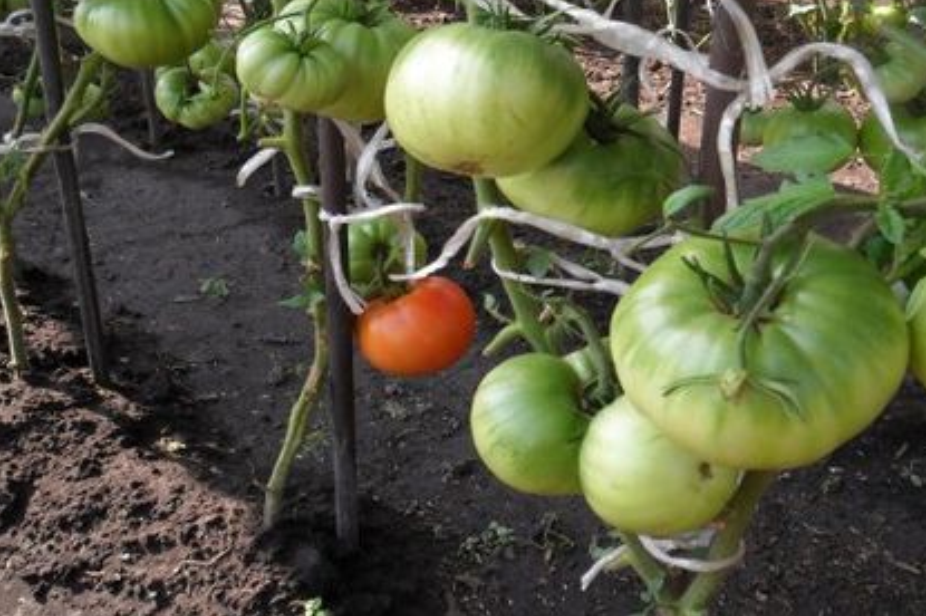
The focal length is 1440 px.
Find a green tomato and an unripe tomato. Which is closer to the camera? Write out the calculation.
Green tomato: pixel (766, 364), depth ~ 47.4 cm
Unripe tomato: pixel (648, 476), depth ~ 54.9 cm
Depths: 47.4 < 54.9
Closer to the camera: green tomato
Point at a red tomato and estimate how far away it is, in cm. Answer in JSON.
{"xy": [418, 329], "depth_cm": 79.3}
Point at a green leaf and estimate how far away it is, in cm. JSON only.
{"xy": [775, 208], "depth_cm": 47.6}
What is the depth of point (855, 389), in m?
0.477
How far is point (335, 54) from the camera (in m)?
0.647
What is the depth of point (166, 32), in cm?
87.8
